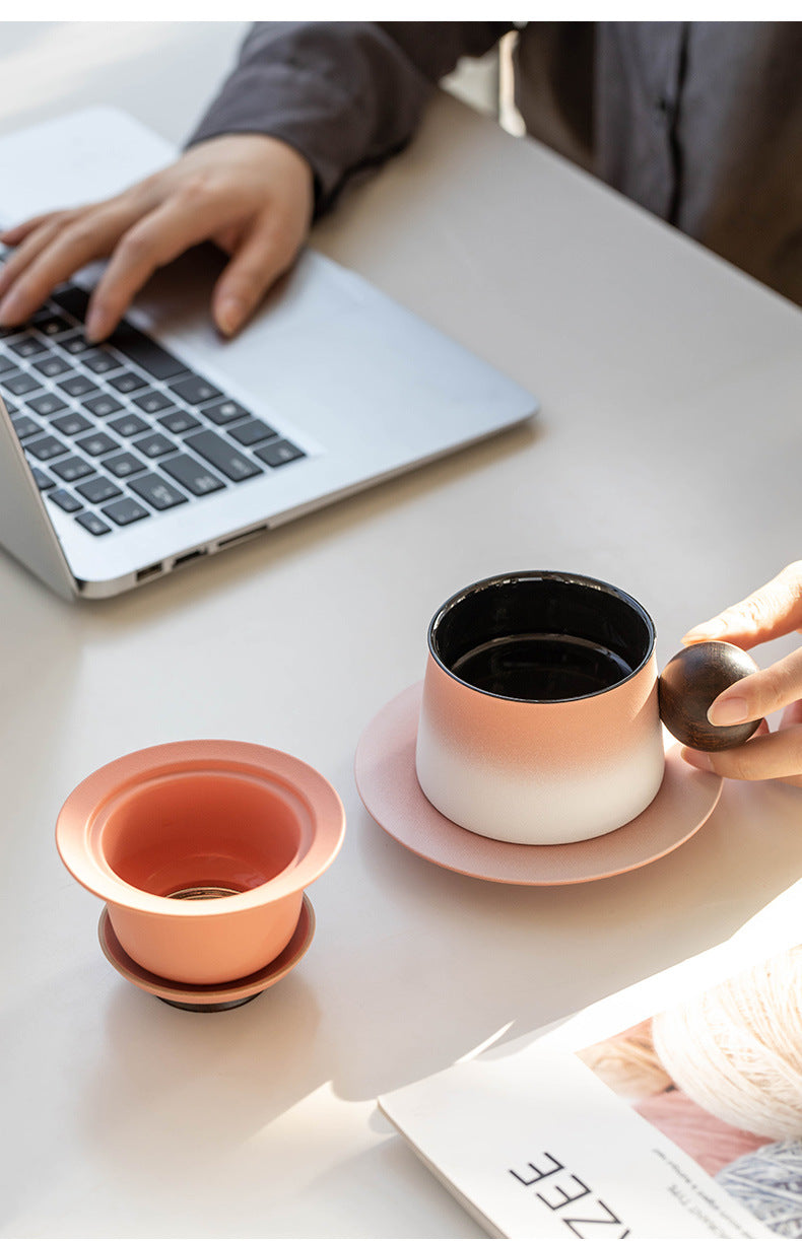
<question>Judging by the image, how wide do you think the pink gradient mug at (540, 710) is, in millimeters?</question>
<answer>Probably around 89mm.</answer>
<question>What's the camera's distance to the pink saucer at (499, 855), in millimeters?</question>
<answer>I'd estimate 732mm.</answer>
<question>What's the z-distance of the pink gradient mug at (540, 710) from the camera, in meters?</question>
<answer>I'd say 0.701m.</answer>
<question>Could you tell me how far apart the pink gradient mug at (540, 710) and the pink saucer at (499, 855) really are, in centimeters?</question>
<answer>Estimated: 6.6cm.</answer>
